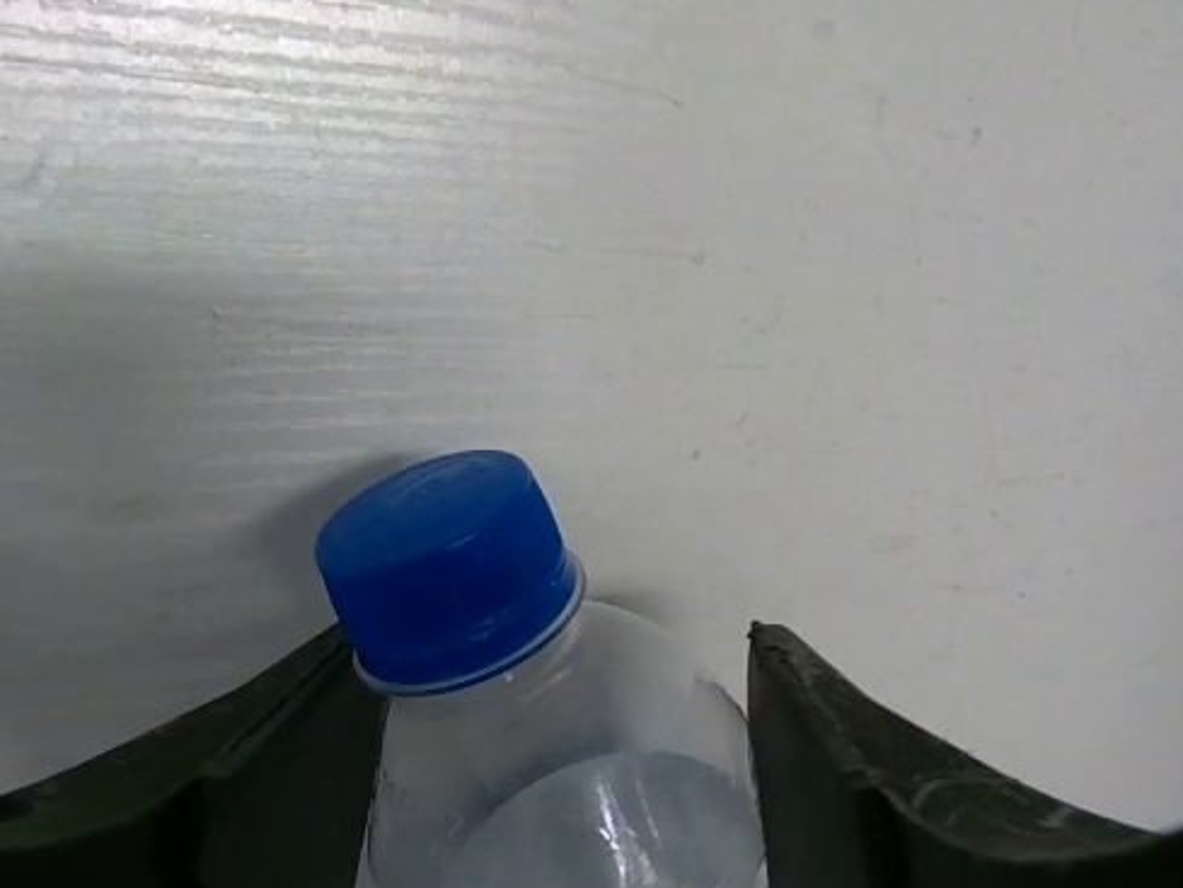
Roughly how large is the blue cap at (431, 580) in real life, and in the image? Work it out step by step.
Actual size ≈ 3.1 cm
Opposite edges: (342, 625), (552, 520)
Apparent size = √((552 − 342)² + (625 − 520)²) = 235 px
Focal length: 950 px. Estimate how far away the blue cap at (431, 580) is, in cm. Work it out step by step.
Depth = focal length × actual size / apparent size = 950 × 3.1 / 235 = 12.5 cm
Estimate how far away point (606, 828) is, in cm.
12.8
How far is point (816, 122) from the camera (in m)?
0.163
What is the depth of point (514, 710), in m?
0.131
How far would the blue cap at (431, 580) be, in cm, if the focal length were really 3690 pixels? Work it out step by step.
Depth = focal length × actual size / apparent size = 3690 × 3.1 / 235 = 48.7 cm
